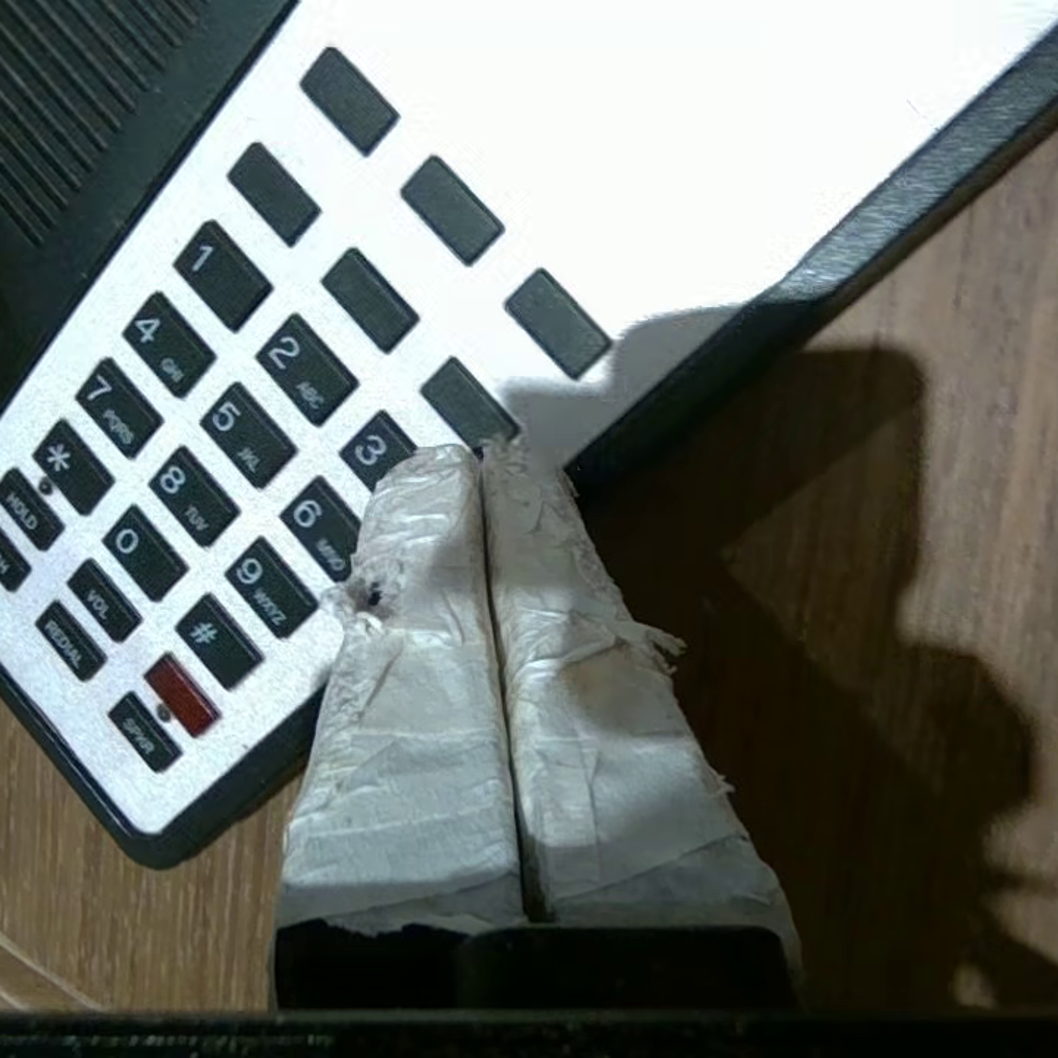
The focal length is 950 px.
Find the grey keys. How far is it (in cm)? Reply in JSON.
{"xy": [213, 428], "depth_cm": 15.0}
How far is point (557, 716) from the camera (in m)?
0.076
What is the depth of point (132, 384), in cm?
15.4
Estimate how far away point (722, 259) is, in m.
0.118
